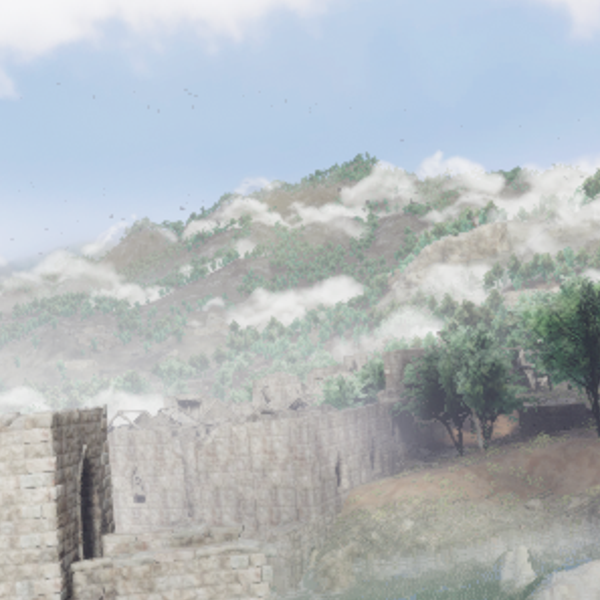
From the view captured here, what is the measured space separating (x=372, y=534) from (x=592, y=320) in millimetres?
22488

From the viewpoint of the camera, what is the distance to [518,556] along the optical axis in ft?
118

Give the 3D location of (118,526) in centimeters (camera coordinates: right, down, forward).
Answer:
(-1479, 1872, 5230)

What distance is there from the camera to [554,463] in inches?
1840

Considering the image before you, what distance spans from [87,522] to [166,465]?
29.3m

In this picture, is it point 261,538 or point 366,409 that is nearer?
point 261,538

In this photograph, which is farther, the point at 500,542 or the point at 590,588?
the point at 500,542

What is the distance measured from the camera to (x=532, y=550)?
37990 mm

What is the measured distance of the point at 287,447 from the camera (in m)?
45.8

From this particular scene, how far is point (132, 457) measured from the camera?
52245 mm

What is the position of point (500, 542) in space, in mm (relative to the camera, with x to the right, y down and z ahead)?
(12483, 15335, 39663)

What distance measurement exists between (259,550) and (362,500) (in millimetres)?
30848

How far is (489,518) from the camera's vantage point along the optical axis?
4295cm

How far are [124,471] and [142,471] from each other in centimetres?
191

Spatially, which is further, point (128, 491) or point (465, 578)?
point (128, 491)

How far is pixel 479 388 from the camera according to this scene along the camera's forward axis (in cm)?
5453

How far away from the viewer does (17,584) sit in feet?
59.3

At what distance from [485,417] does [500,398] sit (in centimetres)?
222

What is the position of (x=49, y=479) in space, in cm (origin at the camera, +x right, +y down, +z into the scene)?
(-717, 526, 1848)

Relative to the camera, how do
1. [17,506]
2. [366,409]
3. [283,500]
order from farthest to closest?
[366,409]
[283,500]
[17,506]

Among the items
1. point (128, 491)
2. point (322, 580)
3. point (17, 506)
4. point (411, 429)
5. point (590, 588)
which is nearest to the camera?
point (17, 506)

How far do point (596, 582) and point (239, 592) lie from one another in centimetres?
1975

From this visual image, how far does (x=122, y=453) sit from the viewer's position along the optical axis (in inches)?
2076
